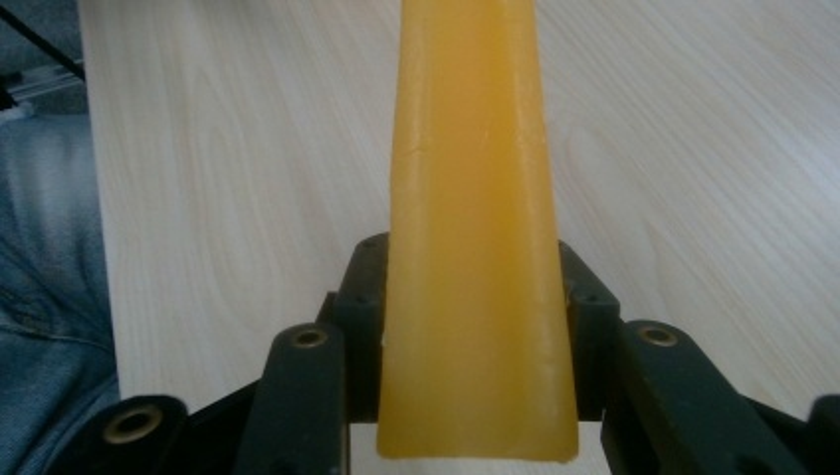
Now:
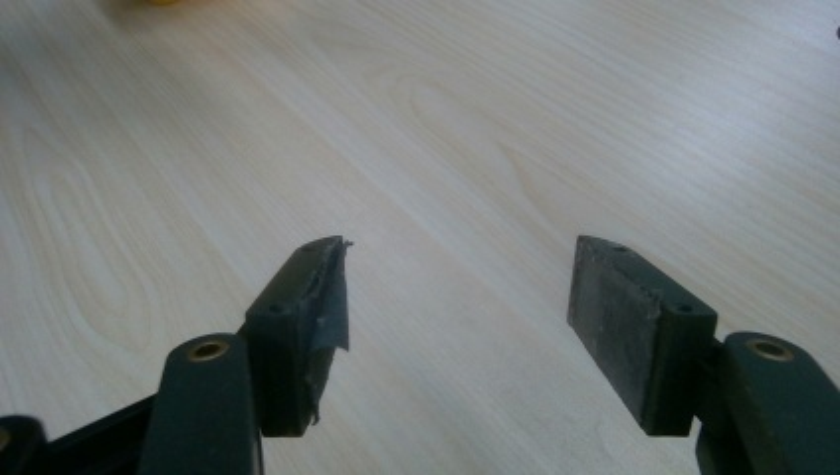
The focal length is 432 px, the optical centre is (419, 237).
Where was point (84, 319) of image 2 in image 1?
[216, 283]
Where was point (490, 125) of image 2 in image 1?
[645, 198]
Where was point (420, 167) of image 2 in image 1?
[559, 224]
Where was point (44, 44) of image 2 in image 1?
out of view
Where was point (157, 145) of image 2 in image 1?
[309, 121]
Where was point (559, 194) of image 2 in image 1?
[700, 303]
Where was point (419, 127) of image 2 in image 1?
[568, 178]
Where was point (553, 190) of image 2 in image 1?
[695, 296]
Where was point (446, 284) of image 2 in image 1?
hidden
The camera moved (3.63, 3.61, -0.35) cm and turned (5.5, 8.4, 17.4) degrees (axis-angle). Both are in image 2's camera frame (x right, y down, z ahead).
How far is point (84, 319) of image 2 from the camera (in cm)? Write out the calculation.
In image 1: (216, 283)
Lens distortion: small
Corrected for the turn = (216, 283) rotated by (-5.5, -8.4, -17.4) degrees = (161, 406)
Parallax in y = 406 − 319 = 87 px
Pixels from centre = 406 − 237 = 169 px
Depth = (focal length × move down − pixels from centre × move ahead) / parallax = (432 × 3.61 − 169 × (-0.35)) / 87 = (1559.52 − (-59.15)) / 87 = 1618.67 / 87 = 18.6 cm
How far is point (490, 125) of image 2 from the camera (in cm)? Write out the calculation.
In image 1: (645, 198)
Lens distortion: small
Corrected for the turn = (645, 198) rotated by (-5.5, -8.4, -17.4) degrees = (555, 188)
Parallax in x = 555 − 490 = 65 px
Pixels from centre = 555 − 419 = 136 px
Depth = (focal length × move right − pixels from centre × move ahead) / parallax = (432 × 3.63 − 136 × (-0.35)) / 65 = (1568.16 − (-47.6)) / 65 = 1615.76 / 65 = 24.9 cm
